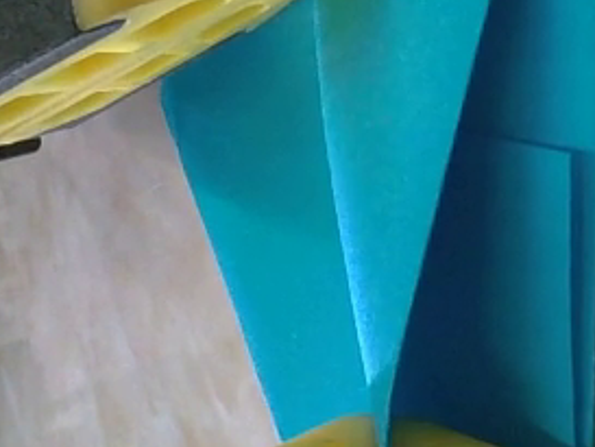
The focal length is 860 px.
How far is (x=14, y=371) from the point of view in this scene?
298mm

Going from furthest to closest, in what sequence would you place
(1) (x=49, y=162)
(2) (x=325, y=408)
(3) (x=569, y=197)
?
1. (1) (x=49, y=162)
2. (2) (x=325, y=408)
3. (3) (x=569, y=197)

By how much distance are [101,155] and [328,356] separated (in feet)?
0.341

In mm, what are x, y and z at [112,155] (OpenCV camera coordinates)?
(-41, -15, 195)

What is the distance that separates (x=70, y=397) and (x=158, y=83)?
0.107 metres

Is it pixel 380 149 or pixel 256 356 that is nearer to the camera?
pixel 380 149

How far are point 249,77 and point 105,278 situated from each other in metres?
0.096

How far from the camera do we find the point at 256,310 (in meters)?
0.130

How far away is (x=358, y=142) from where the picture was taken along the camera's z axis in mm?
95

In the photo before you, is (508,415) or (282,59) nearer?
(508,415)

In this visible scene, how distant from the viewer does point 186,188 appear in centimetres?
16.0

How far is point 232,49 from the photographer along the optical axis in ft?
0.419

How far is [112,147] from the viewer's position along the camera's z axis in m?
0.195

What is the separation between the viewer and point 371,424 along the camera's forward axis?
0.296ft

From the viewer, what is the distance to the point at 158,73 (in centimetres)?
12.0

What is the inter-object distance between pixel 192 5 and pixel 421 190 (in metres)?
0.032

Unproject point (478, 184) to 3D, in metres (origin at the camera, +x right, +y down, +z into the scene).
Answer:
(0.019, -0.004, 0.087)

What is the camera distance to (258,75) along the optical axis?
12.3 centimetres

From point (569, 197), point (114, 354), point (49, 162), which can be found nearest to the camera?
point (569, 197)

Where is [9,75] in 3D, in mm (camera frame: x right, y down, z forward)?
(-27, -14, 82)

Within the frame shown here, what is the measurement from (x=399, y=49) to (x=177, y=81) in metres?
0.059

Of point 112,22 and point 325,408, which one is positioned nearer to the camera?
point 112,22

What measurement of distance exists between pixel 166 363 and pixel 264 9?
0.286ft
